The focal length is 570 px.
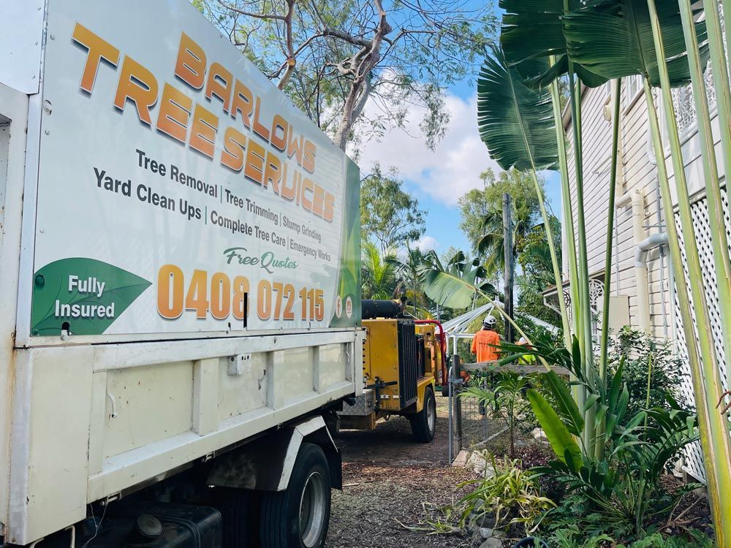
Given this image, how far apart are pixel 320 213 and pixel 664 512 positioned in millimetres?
3338

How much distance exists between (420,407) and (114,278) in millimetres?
7263

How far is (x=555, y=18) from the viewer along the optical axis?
4.17m

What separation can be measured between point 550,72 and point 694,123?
2.44m

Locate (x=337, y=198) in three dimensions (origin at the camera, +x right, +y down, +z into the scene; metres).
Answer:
(-0.26, -0.69, 5.16)

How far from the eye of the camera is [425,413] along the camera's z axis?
926 cm

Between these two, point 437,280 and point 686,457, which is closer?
point 686,457

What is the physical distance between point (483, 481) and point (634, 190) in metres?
4.84

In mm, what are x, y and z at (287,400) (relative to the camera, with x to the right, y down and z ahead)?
(-542, 883, 3961)

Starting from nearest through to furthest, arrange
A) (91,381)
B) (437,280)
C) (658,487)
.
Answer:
(91,381), (658,487), (437,280)

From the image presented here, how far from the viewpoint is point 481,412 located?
30.9 feet

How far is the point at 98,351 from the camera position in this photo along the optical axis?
2197 millimetres

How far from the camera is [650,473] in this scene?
3906 millimetres

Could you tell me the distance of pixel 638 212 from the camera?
7.68 meters

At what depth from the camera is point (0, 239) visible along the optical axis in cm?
190

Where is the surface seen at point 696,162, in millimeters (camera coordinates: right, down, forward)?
(3364, -1134, 5785)

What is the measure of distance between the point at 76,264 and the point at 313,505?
2959 mm

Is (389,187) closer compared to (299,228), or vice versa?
(299,228)

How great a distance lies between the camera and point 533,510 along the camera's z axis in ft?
15.3

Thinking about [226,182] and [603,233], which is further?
[603,233]

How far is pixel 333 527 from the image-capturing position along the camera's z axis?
522cm

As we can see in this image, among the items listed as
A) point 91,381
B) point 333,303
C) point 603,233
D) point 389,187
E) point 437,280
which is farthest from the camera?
point 389,187

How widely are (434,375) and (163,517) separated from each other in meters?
7.76
